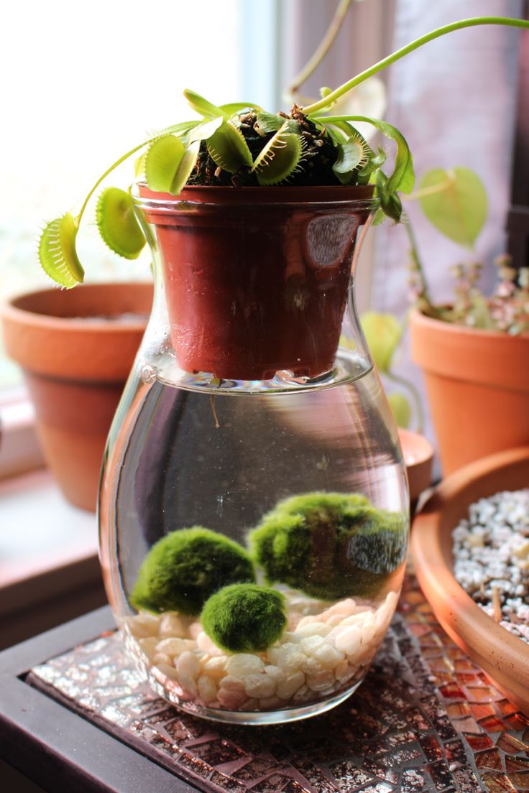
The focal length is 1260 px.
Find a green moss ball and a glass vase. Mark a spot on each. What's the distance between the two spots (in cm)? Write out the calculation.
Green moss ball: at (329, 545), depth ≈ 42.3 cm
Glass vase: at (254, 458), depth ≈ 41.9 cm
Gap in the image plane ≈ 3.9 cm
Depth gap = 42.3 - 41.9 = 0.4 cm
Straight-line distance = √(gap in the image plane² + depth gap²) = √(3.9² + 0.4²) = 3.9 cm
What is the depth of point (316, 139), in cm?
40.1
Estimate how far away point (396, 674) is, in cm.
47.1
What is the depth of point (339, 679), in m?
0.43
